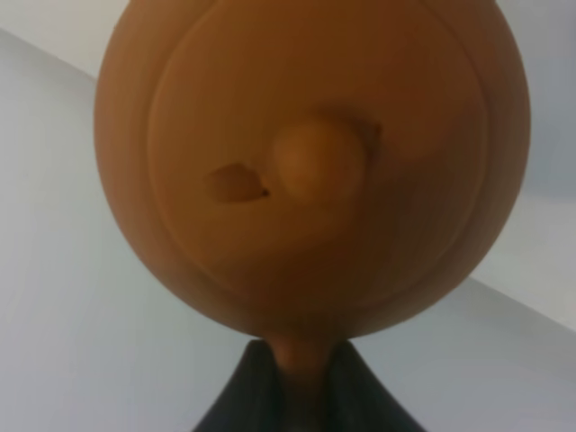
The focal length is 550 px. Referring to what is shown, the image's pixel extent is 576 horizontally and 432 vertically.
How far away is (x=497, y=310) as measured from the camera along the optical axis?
0.315 m

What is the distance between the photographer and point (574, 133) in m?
0.182

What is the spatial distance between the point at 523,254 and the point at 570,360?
0.094 meters

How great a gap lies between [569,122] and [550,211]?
54 mm

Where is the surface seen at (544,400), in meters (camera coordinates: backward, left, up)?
(-0.311, -0.145, -0.105)

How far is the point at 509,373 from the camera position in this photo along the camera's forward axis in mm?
313

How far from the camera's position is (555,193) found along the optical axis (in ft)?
0.694

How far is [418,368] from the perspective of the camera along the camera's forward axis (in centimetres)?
31.6

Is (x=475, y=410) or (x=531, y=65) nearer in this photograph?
(x=531, y=65)

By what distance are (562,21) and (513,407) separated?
233 mm

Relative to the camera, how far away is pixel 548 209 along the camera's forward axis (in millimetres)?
222

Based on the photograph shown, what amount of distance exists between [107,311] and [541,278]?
0.246 metres

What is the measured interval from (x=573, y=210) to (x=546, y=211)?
0.011m

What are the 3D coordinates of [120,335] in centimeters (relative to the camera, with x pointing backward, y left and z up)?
(-33.7, 10.2, -7.4)

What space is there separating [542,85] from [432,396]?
201 mm

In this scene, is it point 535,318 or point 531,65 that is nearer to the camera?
point 531,65

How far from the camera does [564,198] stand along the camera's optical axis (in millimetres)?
212

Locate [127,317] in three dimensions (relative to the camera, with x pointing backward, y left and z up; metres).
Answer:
(-0.338, 0.098, -0.064)

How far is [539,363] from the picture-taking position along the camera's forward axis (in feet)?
1.027

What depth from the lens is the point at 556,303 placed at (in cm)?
28.1

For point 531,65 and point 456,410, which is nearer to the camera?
point 531,65
